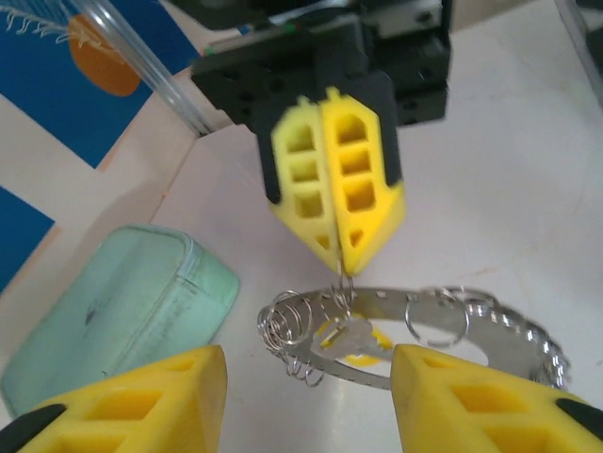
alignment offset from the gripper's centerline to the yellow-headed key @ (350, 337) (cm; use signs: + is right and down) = (1.7, 3.0)
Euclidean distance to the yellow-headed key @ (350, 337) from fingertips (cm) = 5.5
